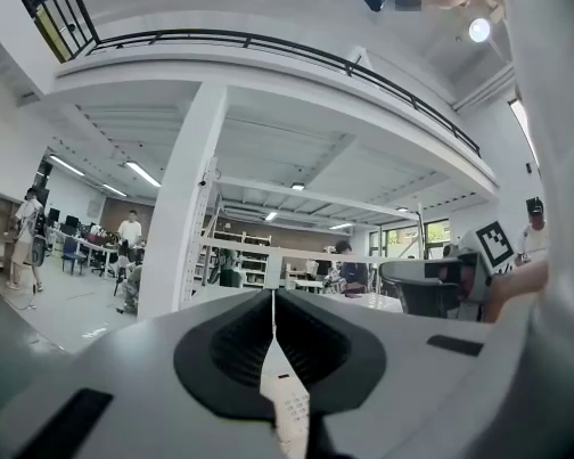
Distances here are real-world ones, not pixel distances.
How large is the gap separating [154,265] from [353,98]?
2.12m

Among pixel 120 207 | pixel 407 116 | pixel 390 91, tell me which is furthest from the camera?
pixel 120 207

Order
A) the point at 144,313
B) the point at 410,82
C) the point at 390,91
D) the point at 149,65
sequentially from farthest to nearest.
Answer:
1. the point at 410,82
2. the point at 390,91
3. the point at 149,65
4. the point at 144,313

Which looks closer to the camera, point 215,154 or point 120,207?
point 215,154

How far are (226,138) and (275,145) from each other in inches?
28.28

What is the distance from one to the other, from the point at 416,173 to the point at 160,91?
3.90 metres

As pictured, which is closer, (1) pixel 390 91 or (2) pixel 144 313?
(2) pixel 144 313

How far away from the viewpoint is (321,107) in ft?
4.14

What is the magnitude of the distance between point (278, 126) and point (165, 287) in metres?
2.01

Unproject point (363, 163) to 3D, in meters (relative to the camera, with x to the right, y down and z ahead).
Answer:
(1.273, -1.046, 2.577)

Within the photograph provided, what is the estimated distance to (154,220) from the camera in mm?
831

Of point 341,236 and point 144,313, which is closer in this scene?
point 144,313

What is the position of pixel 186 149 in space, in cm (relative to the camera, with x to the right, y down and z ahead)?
(-64.1, -50.0, 91.3)

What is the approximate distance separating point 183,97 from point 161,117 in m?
0.91

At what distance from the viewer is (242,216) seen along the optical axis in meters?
4.60

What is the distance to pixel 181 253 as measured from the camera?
89.6 cm

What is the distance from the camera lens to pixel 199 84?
3.311 ft

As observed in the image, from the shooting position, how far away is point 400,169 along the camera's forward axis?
8.516ft

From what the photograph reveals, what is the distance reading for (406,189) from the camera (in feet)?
10.49

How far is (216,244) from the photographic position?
102.4 cm

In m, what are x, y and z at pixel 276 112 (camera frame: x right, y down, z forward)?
(-0.082, -1.062, 1.345)

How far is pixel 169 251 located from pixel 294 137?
1981 millimetres

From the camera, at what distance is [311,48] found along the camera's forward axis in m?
1.57
